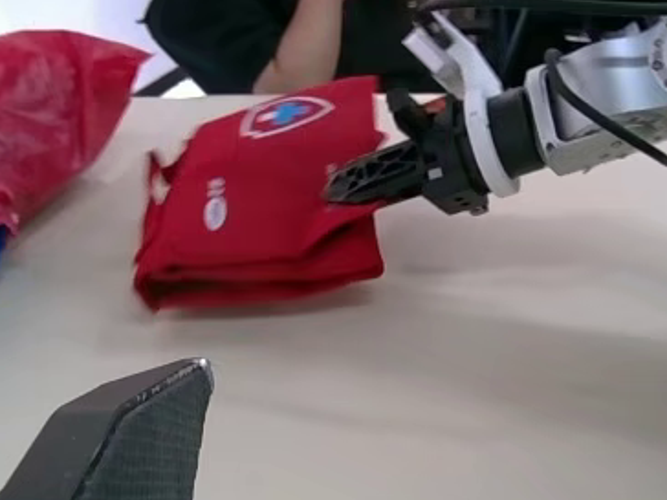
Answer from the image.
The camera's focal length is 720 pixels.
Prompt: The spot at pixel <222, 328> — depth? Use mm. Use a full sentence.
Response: From the lens, the spot at pixel <222, 328> is about 431 millimeters away.

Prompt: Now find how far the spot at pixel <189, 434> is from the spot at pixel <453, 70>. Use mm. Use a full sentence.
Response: Measured in 3D, the distance from the spot at pixel <453, 70> to the spot at pixel <189, 434> is 340 millimeters.

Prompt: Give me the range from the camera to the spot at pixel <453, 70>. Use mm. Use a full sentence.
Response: The distance between the lens and the spot at pixel <453, 70> is 399 millimeters.

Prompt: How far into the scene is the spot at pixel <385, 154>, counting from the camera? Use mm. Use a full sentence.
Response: The depth of the spot at pixel <385, 154> is 421 millimeters.

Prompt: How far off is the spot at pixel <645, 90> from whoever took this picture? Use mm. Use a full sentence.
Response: The camera sees the spot at pixel <645, 90> at a depth of 346 millimeters.

